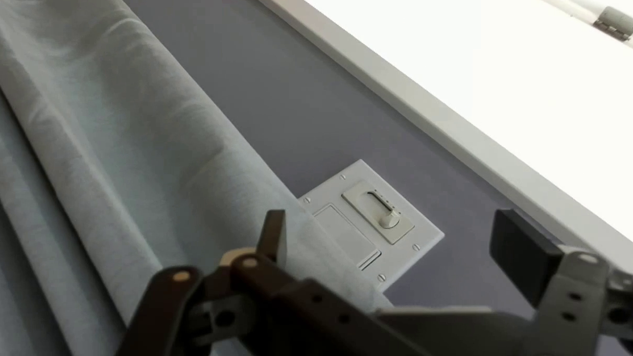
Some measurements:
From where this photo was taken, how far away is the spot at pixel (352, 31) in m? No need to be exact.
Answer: 0.58 metres
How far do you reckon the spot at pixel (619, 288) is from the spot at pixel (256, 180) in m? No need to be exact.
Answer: 0.16 metres
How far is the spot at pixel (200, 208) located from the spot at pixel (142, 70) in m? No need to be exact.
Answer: 0.11 metres
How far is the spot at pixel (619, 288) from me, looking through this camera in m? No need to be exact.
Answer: 0.11 metres
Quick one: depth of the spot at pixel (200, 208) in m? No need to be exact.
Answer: 0.22 metres
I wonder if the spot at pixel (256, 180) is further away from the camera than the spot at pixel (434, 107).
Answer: Nope
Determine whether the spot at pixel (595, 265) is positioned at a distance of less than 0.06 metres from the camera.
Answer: Nope
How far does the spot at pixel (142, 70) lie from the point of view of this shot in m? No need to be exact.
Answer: 0.25 metres
